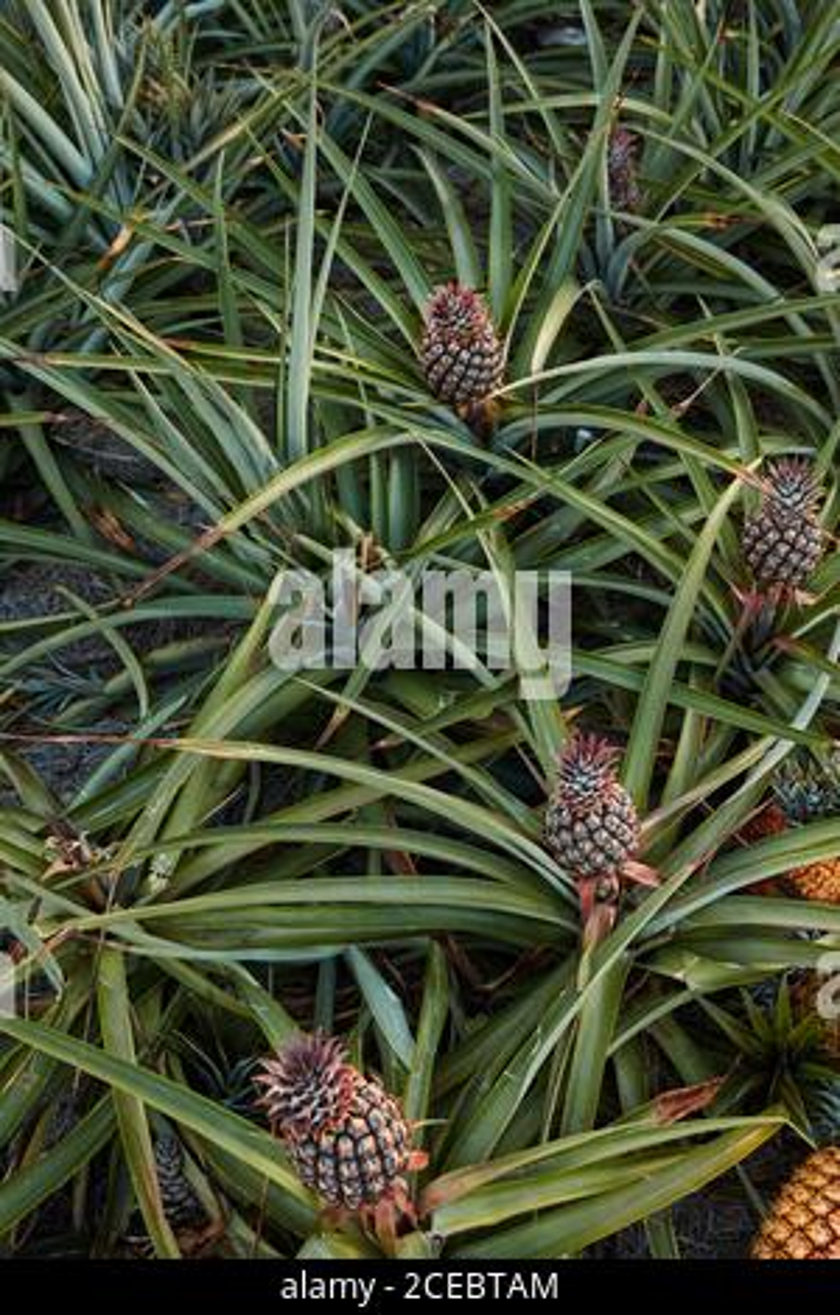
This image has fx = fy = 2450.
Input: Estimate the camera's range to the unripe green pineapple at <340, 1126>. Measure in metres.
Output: Roughly 1.95 m
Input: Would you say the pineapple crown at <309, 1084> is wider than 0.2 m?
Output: No
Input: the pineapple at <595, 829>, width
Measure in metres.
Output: Roughly 0.08 m
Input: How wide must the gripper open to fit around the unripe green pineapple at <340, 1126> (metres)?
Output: Roughly 0.09 m
